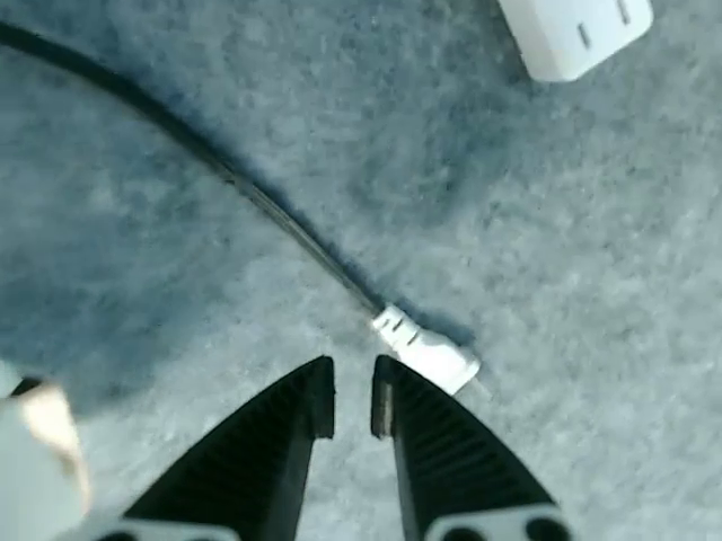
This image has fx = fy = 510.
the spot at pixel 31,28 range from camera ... 12.4cm.
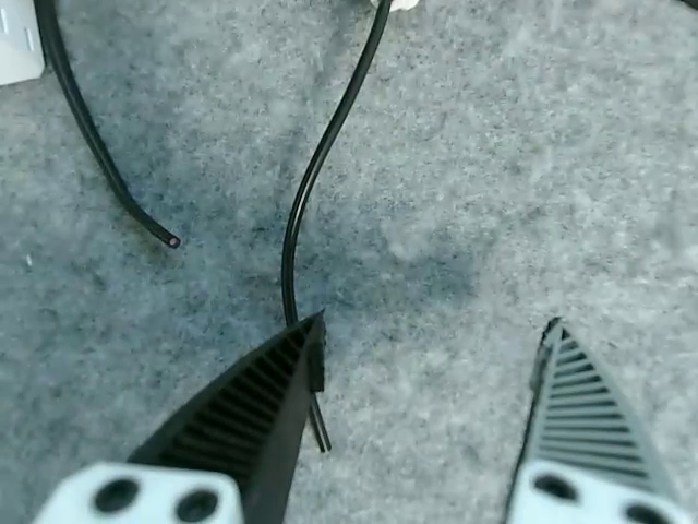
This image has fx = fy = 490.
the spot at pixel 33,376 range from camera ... 22.7cm.
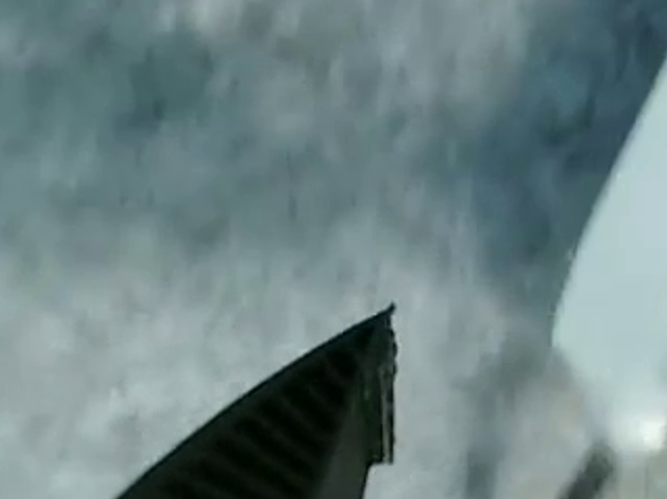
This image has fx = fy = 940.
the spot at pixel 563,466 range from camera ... 16.3cm.
